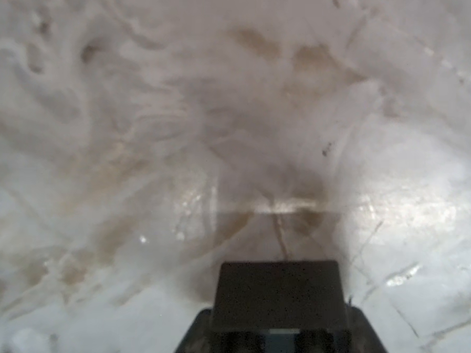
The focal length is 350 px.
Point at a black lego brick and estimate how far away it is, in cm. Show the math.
Location: (279, 292)
Edge pixels: (215, 297), (342, 295)
Size in pixels = sqrt((342 - 215)^2 + (297 - 295)^2) = 127 px
Real size ≈ 3.0 cm
Depth = focal length * real size / size in pixels = 350 * 3.0 / 127 = 8.3 cm
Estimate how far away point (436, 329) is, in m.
0.11
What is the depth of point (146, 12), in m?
0.07
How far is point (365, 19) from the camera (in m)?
0.07
